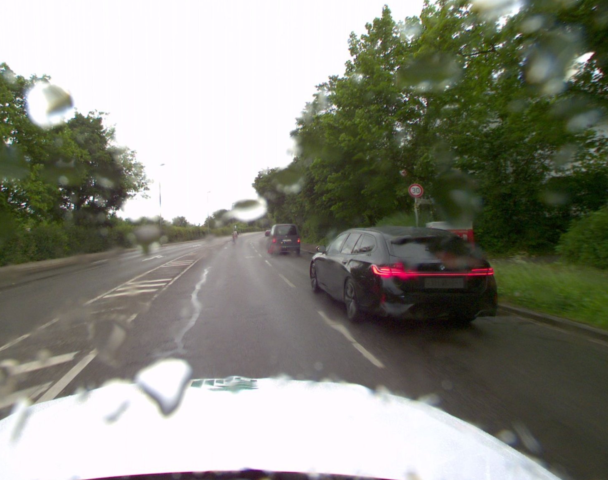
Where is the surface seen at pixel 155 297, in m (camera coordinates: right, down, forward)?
(-3.07, 1.18, 7.89)

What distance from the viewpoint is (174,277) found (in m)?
11.3

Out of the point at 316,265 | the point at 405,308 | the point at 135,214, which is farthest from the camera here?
the point at 135,214

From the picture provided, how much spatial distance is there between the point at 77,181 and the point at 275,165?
30.9 meters

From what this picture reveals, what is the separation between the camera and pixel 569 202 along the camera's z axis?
758 inches

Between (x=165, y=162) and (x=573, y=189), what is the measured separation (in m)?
41.5

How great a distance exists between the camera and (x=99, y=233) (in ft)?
102

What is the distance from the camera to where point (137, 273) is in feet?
39.7

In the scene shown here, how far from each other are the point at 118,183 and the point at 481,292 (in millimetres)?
30297

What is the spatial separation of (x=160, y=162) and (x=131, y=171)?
588 inches

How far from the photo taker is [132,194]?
3606cm

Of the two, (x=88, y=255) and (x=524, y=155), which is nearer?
(x=524, y=155)

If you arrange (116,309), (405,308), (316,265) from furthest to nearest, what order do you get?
(316,265) > (116,309) > (405,308)

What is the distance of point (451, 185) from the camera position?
21897 mm

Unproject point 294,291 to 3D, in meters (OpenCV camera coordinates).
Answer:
(-0.30, 1.12, 9.18)

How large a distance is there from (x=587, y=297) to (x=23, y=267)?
1898cm

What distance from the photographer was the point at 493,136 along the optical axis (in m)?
18.1

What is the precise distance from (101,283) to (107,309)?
12.3 ft

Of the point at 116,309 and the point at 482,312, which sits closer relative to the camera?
the point at 482,312

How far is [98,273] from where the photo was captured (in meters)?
12.7

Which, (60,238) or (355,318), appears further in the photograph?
(60,238)

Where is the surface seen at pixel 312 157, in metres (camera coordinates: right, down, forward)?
(0.30, -5.27, 26.47)

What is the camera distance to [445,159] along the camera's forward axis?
23282 millimetres
